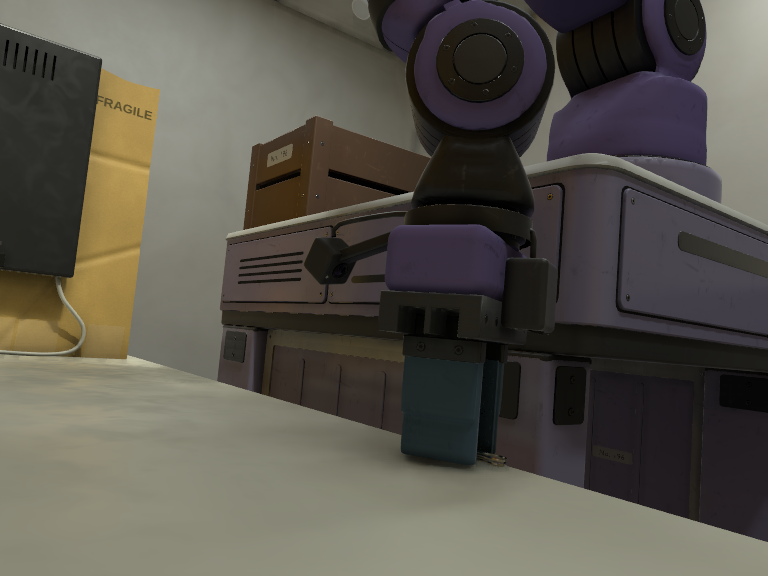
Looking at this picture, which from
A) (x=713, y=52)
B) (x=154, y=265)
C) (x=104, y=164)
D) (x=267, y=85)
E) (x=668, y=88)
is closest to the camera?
(x=668, y=88)

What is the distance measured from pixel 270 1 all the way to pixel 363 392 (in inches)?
124.10

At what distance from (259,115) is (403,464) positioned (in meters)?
3.151

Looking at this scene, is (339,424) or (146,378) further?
(146,378)

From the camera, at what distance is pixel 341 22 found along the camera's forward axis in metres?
3.421

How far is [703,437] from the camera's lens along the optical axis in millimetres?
822

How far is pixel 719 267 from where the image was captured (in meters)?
0.517

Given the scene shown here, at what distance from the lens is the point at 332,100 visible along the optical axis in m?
3.472

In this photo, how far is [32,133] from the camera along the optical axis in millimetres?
710

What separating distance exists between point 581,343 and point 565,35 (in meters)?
0.396

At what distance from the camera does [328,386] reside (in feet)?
2.307

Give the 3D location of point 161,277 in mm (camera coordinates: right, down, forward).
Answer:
(-1081, -51, 2863)

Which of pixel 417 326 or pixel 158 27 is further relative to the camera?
pixel 158 27

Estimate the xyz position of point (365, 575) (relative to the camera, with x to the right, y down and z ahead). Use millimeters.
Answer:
(-5, 72, 149)

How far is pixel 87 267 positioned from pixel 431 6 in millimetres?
646

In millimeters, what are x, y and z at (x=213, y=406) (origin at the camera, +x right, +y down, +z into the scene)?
(-124, 86, 428)

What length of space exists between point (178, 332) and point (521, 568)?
2943 mm

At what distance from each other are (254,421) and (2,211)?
51.1cm

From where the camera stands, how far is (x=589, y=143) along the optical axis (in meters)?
0.586

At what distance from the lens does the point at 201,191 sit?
298.9 cm

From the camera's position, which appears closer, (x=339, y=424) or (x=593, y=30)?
(x=339, y=424)

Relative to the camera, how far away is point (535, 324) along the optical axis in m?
0.287

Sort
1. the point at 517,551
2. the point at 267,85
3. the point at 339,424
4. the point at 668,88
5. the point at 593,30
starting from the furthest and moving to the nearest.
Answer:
the point at 267,85, the point at 593,30, the point at 668,88, the point at 339,424, the point at 517,551
